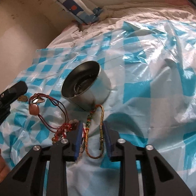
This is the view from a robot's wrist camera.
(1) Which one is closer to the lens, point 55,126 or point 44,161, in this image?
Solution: Point 44,161 is closer.
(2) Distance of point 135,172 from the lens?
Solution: About 42 millimetres.
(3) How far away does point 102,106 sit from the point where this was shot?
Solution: Around 171 millimetres.
